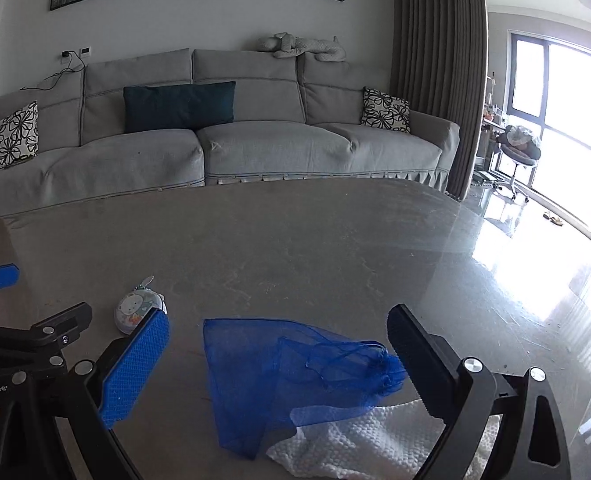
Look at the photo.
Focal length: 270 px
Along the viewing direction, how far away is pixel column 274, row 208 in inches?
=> 18.5
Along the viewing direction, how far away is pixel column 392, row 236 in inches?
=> 16.6
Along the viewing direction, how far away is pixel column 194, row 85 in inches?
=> 49.2
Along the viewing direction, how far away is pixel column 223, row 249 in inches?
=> 13.8
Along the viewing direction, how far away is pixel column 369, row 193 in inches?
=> 22.8
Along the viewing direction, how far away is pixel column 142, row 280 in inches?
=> 11.0
